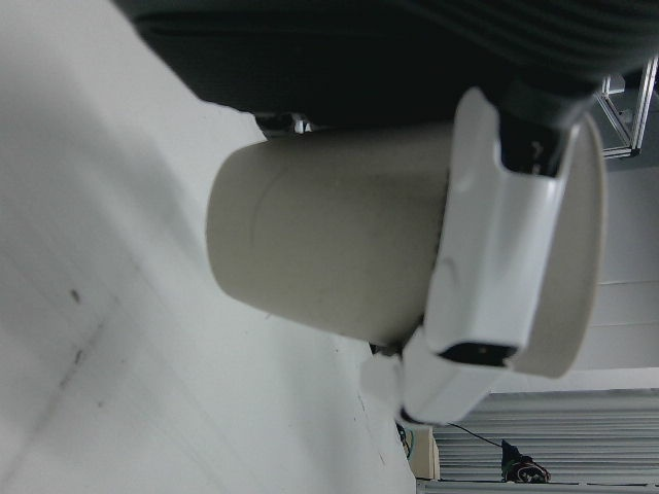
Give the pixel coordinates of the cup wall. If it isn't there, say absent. (330,237)
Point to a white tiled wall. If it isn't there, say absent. absent
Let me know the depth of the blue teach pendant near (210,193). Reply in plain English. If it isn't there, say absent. absent
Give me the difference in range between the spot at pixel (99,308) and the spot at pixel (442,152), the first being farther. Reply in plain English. It's 14 cm deeper.
